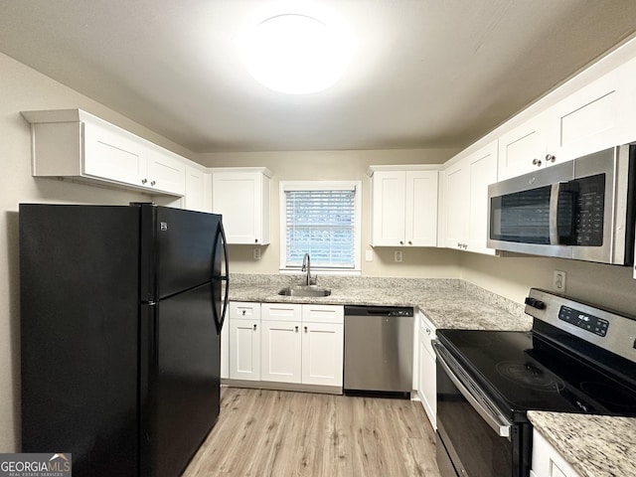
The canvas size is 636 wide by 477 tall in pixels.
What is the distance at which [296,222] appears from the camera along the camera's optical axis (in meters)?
3.26

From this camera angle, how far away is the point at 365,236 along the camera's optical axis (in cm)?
314

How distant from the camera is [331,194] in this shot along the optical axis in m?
3.21

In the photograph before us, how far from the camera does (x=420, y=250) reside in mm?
3057

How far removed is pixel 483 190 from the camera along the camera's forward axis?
192 cm

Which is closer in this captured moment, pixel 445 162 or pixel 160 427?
pixel 160 427

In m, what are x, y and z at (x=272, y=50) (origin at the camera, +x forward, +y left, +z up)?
(1.24, 0.20, 0.84)

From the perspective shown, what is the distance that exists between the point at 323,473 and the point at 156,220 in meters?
1.79

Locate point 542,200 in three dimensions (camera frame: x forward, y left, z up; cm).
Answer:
(117, -95, 16)

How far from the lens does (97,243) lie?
1.36 m

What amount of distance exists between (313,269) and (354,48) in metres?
2.24

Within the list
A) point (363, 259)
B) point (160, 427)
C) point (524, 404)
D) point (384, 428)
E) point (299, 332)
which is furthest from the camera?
point (363, 259)

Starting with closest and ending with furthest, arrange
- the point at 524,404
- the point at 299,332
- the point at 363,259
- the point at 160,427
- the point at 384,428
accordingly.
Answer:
the point at 524,404
the point at 160,427
the point at 384,428
the point at 299,332
the point at 363,259

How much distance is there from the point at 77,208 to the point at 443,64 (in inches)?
81.2

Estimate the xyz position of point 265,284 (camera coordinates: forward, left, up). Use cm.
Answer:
(318, 60, -53)

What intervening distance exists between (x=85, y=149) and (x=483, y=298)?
121 inches

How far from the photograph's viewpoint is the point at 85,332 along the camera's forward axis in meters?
1.38

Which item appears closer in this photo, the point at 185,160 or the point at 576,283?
the point at 576,283

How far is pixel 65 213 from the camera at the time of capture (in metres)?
1.38

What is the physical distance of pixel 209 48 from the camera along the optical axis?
138 cm

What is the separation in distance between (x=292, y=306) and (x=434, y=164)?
206cm

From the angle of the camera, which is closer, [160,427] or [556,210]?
[556,210]

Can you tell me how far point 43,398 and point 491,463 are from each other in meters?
2.11
